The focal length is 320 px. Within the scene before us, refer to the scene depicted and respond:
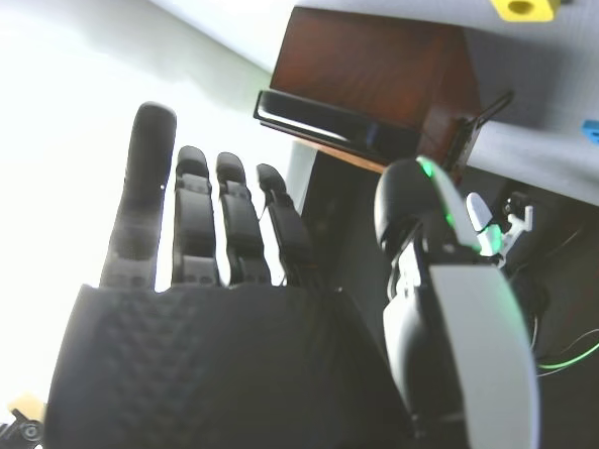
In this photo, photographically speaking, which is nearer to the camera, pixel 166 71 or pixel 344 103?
pixel 344 103

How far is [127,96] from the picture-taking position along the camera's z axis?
0.43 m

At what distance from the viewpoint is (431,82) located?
0.699 ft

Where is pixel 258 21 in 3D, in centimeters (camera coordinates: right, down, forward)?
(-4.3, -20.8, 33.8)

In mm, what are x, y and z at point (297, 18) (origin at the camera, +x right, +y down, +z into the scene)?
(-2, -167, 267)

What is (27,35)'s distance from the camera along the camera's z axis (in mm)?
331

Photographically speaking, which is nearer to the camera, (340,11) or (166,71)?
(340,11)

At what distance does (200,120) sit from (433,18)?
392 mm

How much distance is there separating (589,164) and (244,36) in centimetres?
46.0

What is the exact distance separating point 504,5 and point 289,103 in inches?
5.61

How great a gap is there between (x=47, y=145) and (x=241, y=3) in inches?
11.37

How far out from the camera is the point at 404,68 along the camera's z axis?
22.2 centimetres

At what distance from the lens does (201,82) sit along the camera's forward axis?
0.49 metres

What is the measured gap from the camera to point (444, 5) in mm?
189

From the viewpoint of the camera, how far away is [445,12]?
0.20 metres

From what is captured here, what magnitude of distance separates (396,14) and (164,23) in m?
0.33

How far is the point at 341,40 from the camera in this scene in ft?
0.81

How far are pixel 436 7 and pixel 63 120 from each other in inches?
16.44

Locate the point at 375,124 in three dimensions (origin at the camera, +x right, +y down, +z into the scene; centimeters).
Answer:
(5.0, -6.6, 21.8)

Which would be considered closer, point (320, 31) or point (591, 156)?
point (320, 31)

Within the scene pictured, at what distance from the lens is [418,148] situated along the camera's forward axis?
8.65 inches
